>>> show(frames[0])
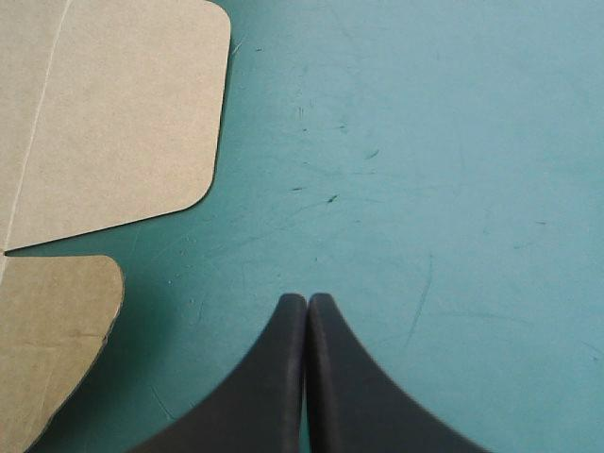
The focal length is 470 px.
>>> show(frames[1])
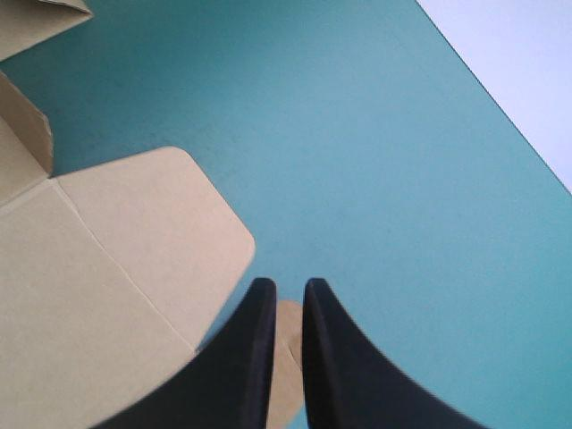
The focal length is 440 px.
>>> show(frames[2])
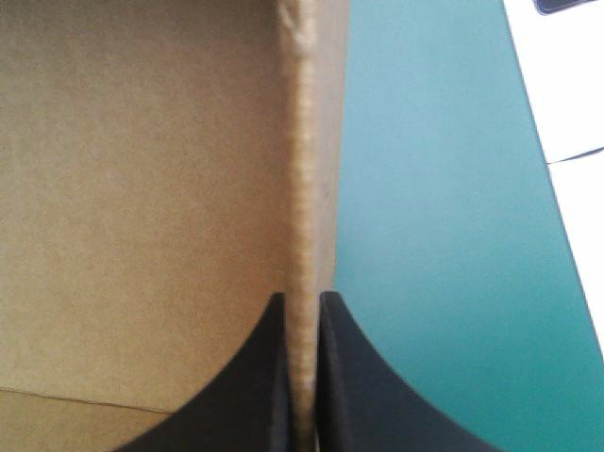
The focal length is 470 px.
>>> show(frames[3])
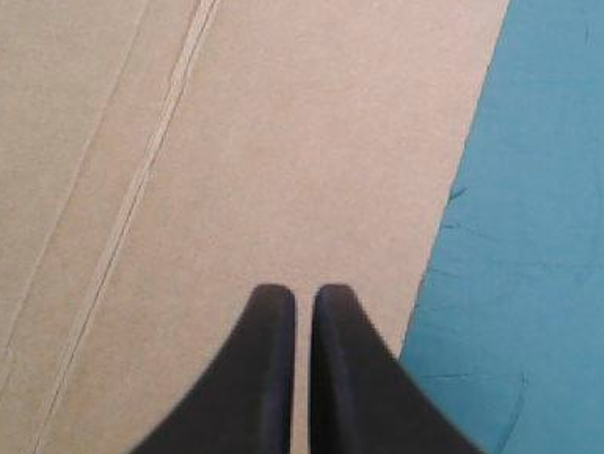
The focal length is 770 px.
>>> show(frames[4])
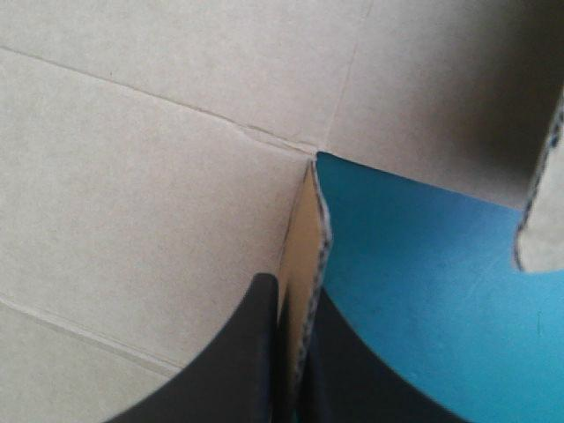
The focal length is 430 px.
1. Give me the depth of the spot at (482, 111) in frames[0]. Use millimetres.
about 247 mm
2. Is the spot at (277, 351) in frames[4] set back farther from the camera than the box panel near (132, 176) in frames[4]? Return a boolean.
false
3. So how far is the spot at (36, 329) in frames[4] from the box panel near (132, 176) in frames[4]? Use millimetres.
about 85 mm
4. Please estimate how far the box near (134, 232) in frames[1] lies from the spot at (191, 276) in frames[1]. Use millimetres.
about 58 mm
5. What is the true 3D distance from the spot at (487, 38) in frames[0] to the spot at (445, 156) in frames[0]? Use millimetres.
about 77 mm
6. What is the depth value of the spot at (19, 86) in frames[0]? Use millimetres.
about 260 mm
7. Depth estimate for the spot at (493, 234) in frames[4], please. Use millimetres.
about 145 mm
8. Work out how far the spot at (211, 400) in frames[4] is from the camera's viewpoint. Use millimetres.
about 64 mm
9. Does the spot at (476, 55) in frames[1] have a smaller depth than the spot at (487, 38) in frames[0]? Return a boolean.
false
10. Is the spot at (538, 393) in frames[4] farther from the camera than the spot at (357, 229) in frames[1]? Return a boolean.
false
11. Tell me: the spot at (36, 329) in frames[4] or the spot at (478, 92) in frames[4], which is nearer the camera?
the spot at (478, 92) in frames[4]
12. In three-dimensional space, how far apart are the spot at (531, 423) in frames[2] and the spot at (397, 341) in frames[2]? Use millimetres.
about 95 mm
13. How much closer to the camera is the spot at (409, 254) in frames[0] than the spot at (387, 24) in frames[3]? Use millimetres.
37 mm
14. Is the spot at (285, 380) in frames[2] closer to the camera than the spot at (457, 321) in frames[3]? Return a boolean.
true
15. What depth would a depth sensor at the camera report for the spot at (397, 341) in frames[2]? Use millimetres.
about 280 mm
